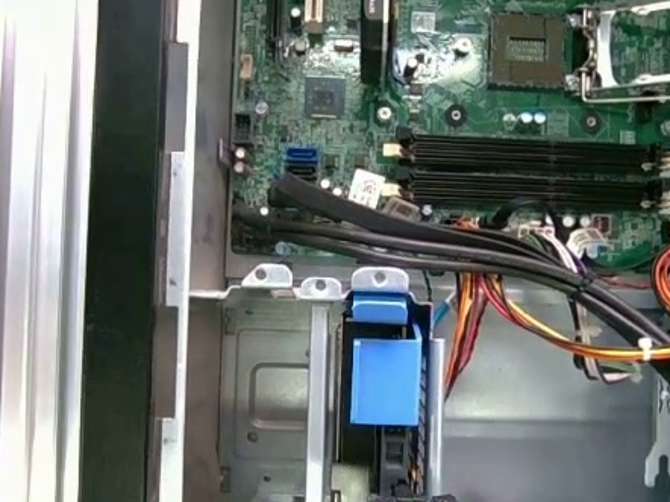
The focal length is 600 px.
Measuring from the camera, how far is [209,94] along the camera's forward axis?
296 mm

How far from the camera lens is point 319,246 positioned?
26.1 centimetres

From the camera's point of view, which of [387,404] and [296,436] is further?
[296,436]

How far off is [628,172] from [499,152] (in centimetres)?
7.2

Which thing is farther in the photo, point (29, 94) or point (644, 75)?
point (29, 94)

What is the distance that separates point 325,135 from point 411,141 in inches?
1.84

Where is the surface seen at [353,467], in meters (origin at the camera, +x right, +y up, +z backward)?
(0.006, -0.068, -0.184)

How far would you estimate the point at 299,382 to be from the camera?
0.335 meters

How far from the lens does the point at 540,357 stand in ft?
1.098

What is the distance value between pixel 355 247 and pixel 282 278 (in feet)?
0.246

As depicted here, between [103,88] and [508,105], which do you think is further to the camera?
[508,105]

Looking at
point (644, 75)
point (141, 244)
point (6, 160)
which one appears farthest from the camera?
point (6, 160)

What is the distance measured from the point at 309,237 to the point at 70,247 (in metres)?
0.162

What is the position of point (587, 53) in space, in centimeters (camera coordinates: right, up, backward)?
(13.9, 10.8, -32.5)

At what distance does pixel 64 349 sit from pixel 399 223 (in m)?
0.212

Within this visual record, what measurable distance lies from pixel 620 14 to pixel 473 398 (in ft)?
0.751

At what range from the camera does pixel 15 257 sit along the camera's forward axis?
1.147 feet

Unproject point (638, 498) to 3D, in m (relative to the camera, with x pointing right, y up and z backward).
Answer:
(0.175, -0.142, -0.324)

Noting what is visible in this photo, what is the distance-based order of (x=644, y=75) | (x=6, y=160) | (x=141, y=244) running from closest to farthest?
(x=141, y=244) < (x=644, y=75) < (x=6, y=160)

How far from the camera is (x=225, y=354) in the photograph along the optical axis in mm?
337

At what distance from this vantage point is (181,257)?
0.176 m

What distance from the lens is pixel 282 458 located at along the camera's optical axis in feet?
1.088

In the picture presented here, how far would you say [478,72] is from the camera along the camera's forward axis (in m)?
0.329
